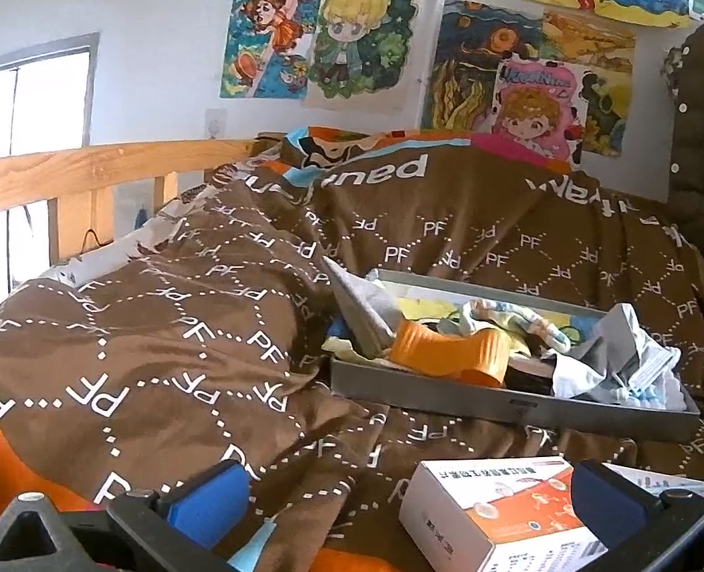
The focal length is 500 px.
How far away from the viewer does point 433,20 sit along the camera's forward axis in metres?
1.178

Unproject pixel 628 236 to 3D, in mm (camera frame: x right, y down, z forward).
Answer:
(459, -95, 749)

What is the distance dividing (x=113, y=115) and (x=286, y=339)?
1328mm

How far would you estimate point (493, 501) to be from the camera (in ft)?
0.821

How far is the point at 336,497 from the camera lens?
26.5cm

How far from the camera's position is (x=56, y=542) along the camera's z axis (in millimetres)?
66

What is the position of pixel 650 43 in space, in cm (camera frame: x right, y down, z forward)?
(77.8, -69.5, 107.1)

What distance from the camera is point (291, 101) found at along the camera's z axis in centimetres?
129.9

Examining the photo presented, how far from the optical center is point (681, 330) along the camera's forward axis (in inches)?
22.80

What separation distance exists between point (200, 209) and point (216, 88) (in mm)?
758

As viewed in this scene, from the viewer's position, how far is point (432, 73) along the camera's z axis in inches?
47.91

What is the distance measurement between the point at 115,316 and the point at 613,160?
49.30 inches

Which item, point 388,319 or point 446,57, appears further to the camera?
point 446,57

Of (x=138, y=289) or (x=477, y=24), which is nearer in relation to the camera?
(x=138, y=289)

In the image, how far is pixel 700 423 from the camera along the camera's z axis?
41.6 centimetres

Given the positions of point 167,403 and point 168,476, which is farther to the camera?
point 167,403

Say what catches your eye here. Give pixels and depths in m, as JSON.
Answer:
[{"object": "grey metal tray", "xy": [510, 411], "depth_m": 0.409}, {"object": "wooden bed rail", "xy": [3, 184], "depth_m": 0.422}, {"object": "orange-and-white box", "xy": [503, 535], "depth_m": 0.219}]

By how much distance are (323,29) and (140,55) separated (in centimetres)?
58.7
